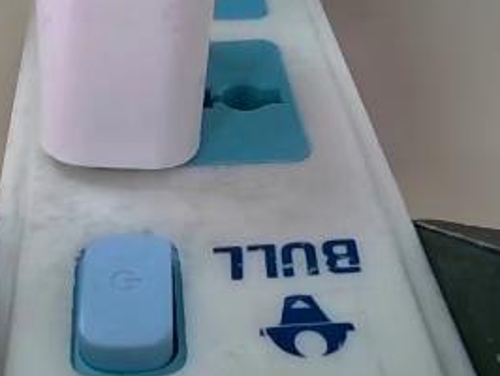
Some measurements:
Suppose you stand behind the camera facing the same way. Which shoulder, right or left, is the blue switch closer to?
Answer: left
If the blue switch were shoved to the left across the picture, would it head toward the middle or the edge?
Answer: the edge
